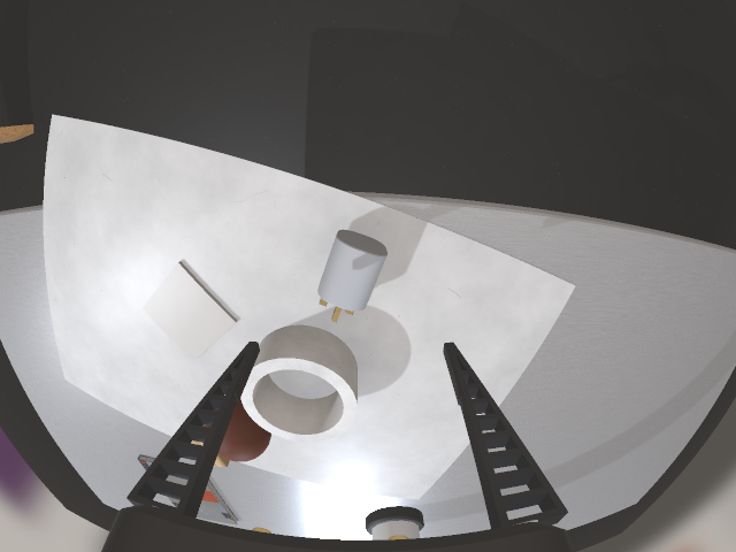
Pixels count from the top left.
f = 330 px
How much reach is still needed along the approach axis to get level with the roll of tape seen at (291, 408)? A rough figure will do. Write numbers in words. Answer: Seventy millimetres.
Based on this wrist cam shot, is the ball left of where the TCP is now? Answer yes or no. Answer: Yes.
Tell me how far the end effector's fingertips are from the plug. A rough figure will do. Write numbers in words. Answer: Sixty millimetres.
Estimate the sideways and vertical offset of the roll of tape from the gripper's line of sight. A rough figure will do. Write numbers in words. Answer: Sixty-three millimetres to the left, one hundred thirty-one millimetres down.
